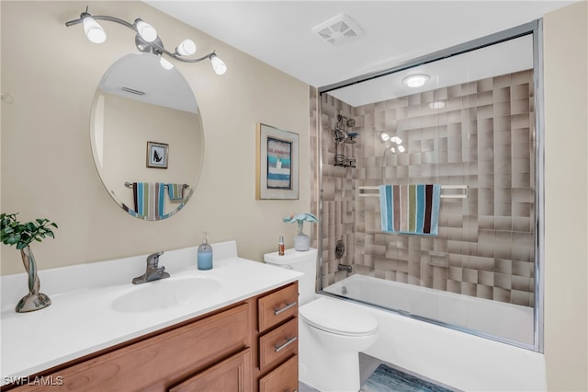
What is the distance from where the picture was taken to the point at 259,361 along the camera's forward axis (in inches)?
48.6

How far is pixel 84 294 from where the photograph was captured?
1170mm

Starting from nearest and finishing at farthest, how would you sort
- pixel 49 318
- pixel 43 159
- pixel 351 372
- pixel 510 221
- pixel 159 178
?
pixel 49 318, pixel 43 159, pixel 159 178, pixel 351 372, pixel 510 221

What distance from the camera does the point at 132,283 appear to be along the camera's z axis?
1318 millimetres

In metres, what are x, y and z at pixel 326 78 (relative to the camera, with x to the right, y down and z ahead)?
(0.29, -1.05, 2.49)

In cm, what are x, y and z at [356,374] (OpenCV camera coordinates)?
(41, 115, 181)

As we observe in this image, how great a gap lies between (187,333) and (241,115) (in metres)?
1.43

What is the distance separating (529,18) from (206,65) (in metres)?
1.97

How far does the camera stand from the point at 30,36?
1.14 m

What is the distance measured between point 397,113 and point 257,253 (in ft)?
5.42

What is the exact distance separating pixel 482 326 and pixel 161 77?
2.70 m

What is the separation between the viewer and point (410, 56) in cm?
215

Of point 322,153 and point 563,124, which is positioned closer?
point 563,124

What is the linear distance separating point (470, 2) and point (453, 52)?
515 millimetres

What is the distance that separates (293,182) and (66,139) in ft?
4.95

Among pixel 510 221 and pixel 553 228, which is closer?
pixel 553 228

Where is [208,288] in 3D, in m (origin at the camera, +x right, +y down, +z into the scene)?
(-0.43, 0.46, 1.39)

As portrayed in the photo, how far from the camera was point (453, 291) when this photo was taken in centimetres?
235

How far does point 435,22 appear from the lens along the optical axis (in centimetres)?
171

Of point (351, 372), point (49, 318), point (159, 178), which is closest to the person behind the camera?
point (49, 318)

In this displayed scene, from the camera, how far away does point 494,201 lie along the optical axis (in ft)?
7.36

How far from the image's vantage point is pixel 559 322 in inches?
61.9

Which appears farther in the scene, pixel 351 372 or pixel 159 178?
pixel 351 372
